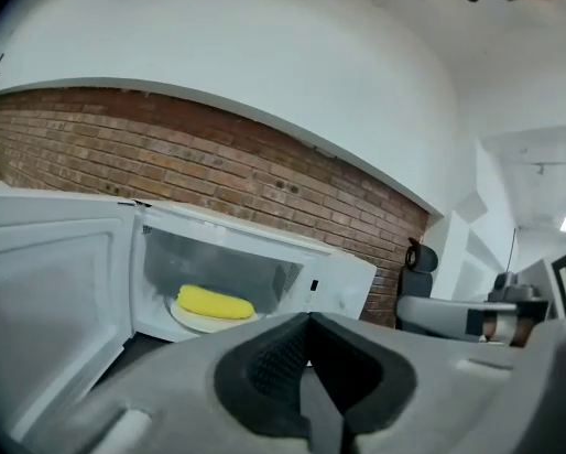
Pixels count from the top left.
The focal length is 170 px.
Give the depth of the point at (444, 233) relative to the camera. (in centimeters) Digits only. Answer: 85.4
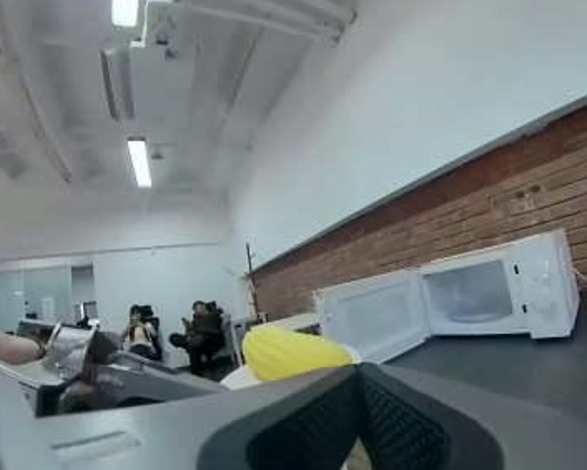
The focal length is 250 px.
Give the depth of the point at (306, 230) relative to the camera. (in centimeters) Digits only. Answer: 223.2
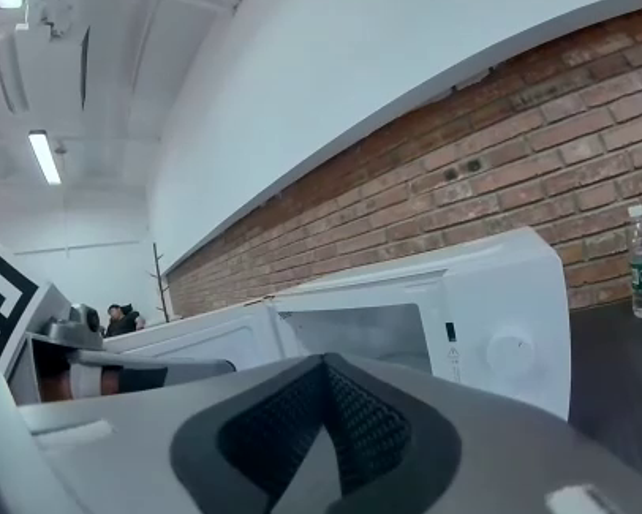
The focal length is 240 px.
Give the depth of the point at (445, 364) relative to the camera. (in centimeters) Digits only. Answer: 23.3
